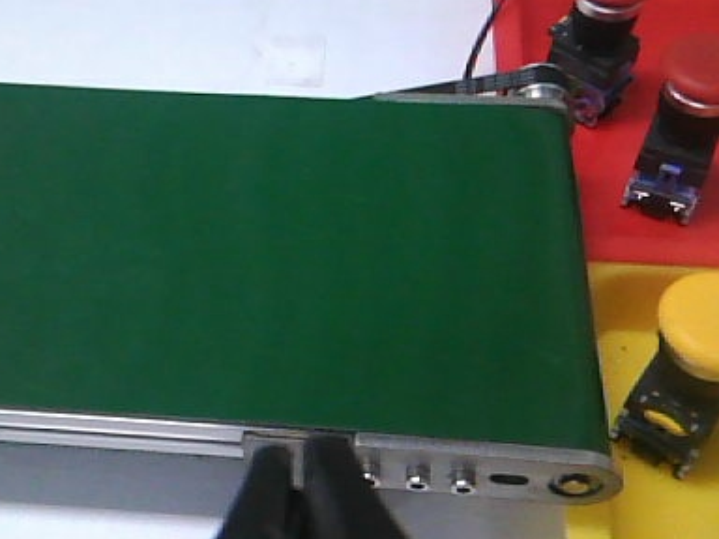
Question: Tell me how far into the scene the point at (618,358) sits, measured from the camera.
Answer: Approximately 37.9 centimeters

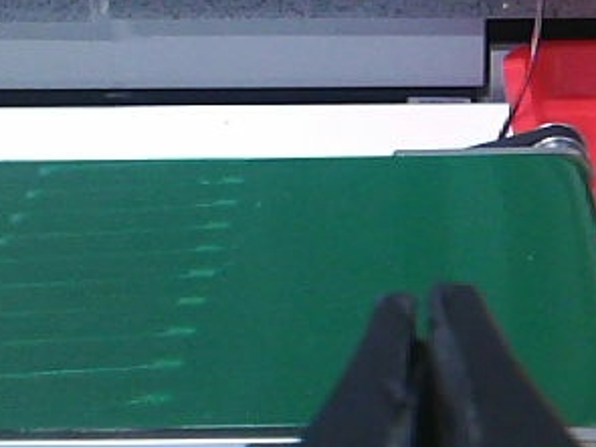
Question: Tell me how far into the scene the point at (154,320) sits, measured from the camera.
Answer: Approximately 32.4 centimeters

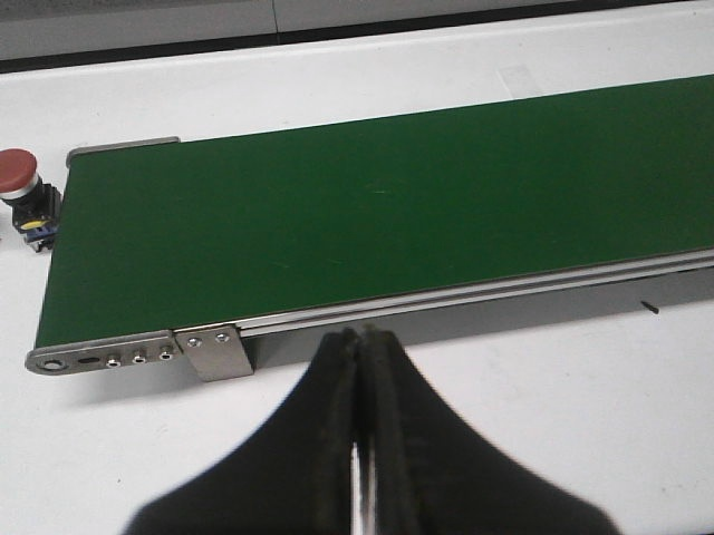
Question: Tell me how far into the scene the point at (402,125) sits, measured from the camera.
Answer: Approximately 39.6 centimeters

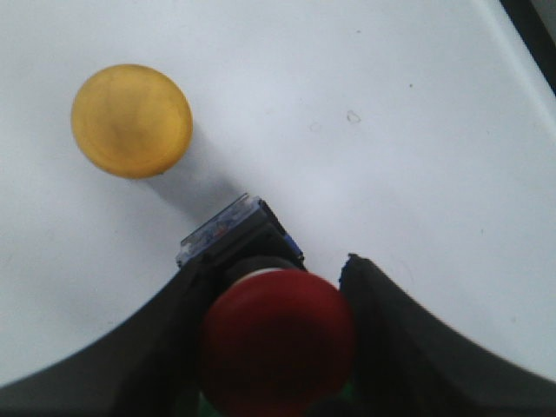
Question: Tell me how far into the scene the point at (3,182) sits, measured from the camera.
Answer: Approximately 19.8 centimeters

